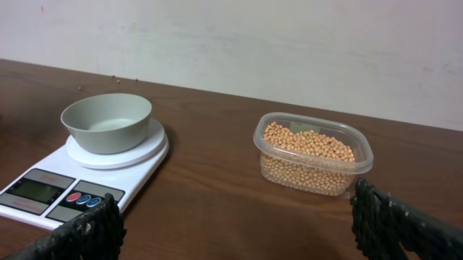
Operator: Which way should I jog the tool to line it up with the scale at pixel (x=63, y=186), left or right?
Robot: left
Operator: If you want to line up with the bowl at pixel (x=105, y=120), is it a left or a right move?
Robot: left
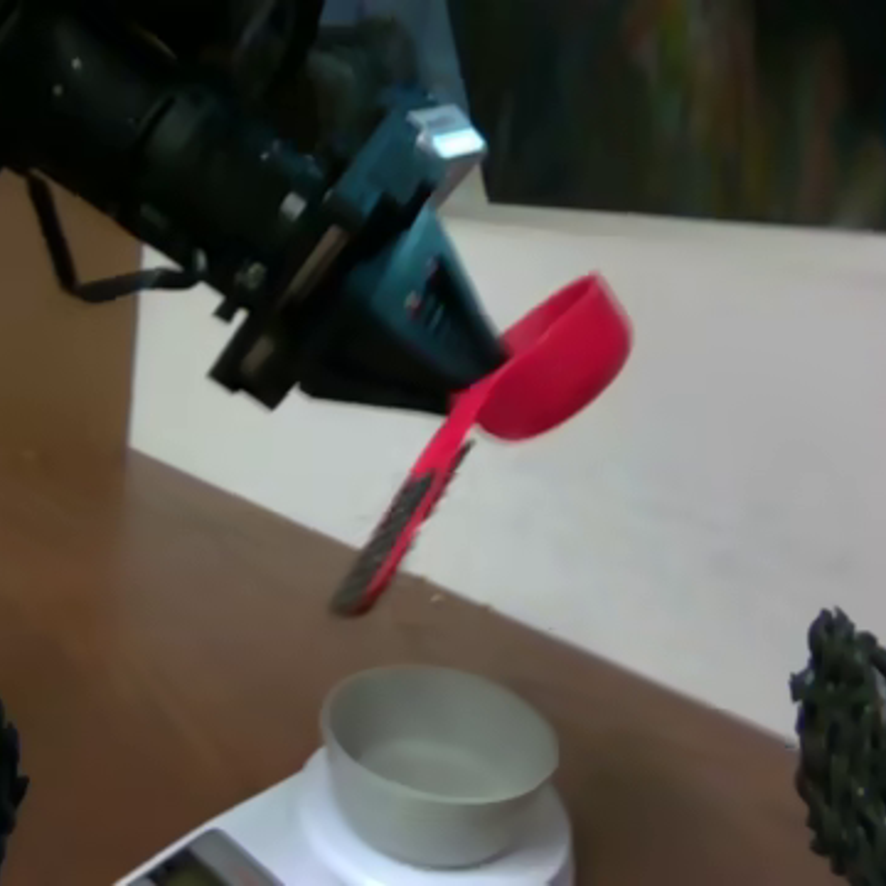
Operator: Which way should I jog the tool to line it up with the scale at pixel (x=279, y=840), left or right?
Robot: left
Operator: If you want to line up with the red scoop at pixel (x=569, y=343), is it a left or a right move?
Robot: right
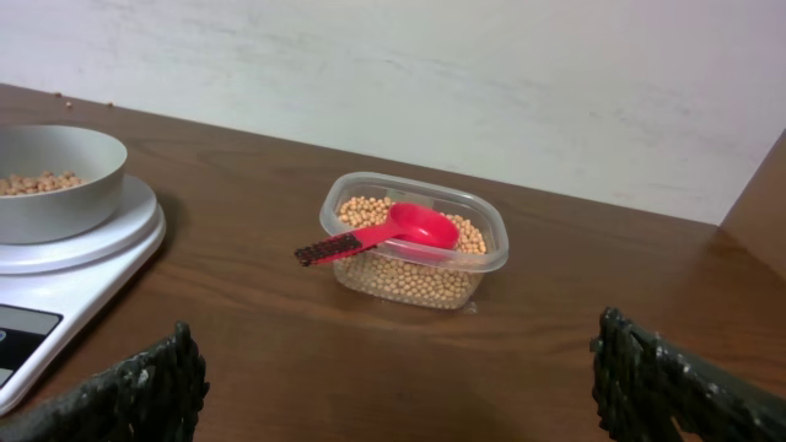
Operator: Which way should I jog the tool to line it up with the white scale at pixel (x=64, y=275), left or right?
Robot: left
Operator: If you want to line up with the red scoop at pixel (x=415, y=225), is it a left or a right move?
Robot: right
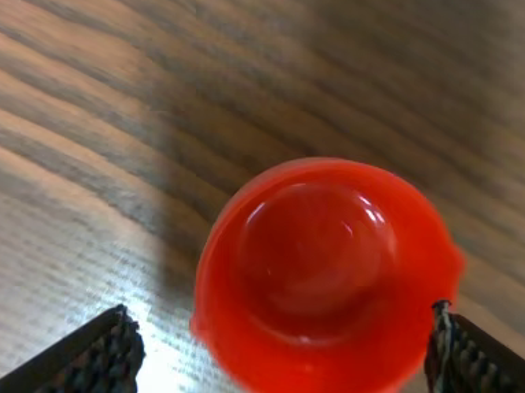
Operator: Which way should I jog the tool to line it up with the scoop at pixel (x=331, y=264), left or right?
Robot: right
